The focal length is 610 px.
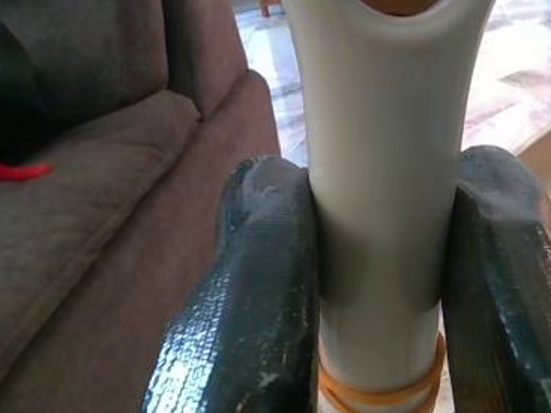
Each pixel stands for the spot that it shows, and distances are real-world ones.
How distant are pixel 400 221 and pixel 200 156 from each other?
2.809 feet

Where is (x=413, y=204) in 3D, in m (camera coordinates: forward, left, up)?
(0.078, -0.018, 0.000)

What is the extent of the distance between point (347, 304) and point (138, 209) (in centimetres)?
74.1

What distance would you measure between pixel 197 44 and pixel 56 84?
0.713ft

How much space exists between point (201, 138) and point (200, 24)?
7.09 inches

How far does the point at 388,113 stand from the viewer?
70 mm

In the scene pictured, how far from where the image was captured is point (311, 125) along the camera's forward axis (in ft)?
0.27

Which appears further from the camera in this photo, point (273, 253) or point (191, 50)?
point (191, 50)

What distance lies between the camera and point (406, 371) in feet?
0.34

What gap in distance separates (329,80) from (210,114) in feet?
3.01

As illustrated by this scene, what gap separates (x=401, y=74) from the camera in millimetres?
66

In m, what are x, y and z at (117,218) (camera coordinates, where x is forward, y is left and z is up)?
(0.769, 0.189, -0.013)

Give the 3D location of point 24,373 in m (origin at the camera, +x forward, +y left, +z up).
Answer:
(0.625, 0.238, -0.158)

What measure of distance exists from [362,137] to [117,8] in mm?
852

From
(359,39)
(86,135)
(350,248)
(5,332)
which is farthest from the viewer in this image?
(86,135)

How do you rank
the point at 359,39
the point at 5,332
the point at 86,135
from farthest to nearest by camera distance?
1. the point at 86,135
2. the point at 5,332
3. the point at 359,39

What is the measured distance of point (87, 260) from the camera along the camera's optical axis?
713mm

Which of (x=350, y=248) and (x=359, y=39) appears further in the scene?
(x=350, y=248)

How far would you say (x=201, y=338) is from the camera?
6.2 cm

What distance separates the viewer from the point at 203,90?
963 millimetres

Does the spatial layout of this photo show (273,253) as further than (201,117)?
No

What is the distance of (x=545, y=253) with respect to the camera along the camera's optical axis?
6.9 centimetres

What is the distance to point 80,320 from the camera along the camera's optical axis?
0.70 meters
